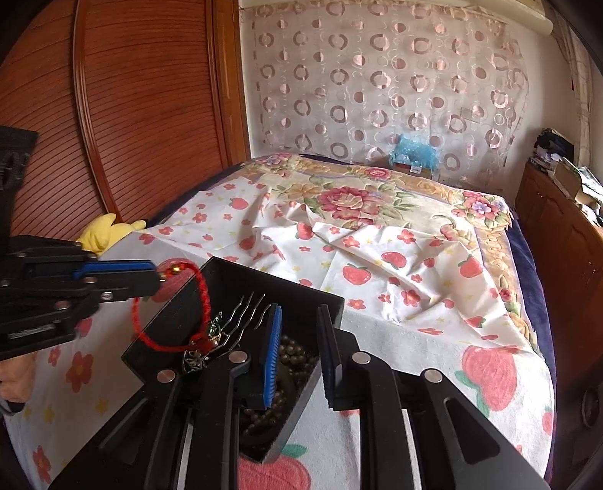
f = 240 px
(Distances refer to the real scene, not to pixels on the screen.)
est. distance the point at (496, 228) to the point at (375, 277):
69.4 centimetres
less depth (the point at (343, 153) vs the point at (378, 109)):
the point at (378, 109)
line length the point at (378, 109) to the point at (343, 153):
49.7 centimetres
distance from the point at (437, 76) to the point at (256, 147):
176.0 centimetres
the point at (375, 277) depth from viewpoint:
60.9 centimetres
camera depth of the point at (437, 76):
116.9 centimetres
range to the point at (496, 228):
76.8 centimetres
